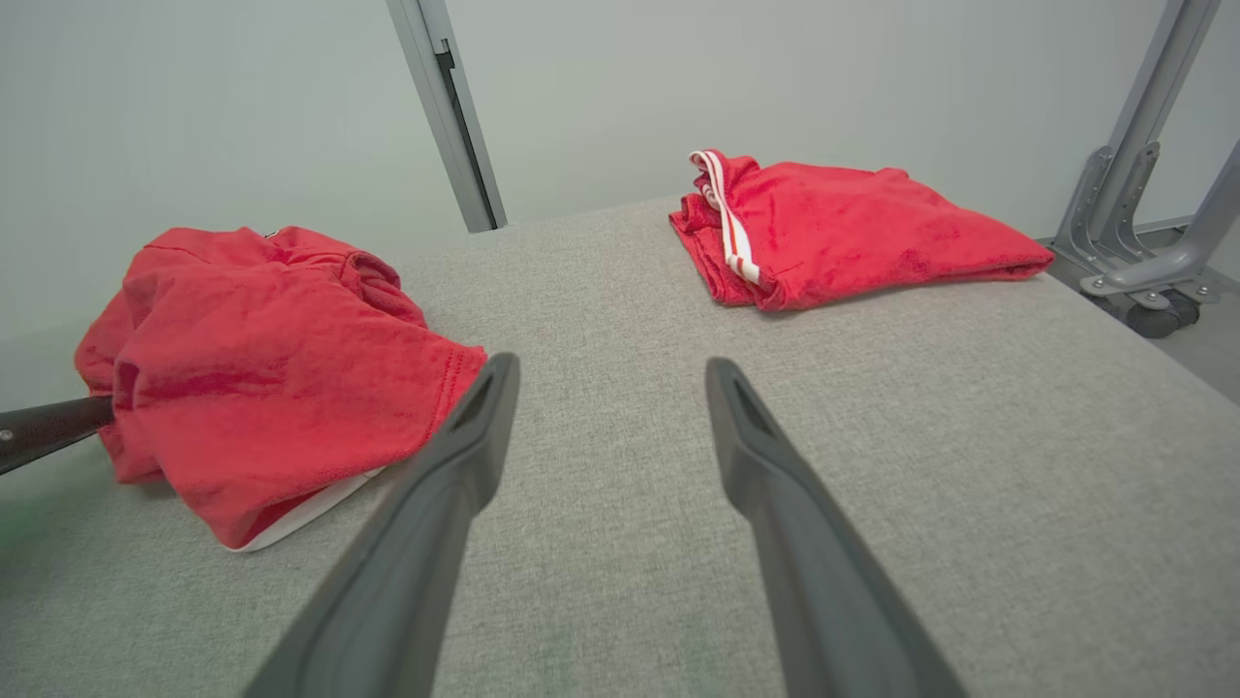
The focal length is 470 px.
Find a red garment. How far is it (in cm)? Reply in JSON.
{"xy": [277, 371], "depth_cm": 19.8}
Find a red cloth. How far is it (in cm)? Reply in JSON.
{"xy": [807, 236], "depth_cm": 30.1}
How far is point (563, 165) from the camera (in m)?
0.674
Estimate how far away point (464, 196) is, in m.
0.690
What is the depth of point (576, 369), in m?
0.257
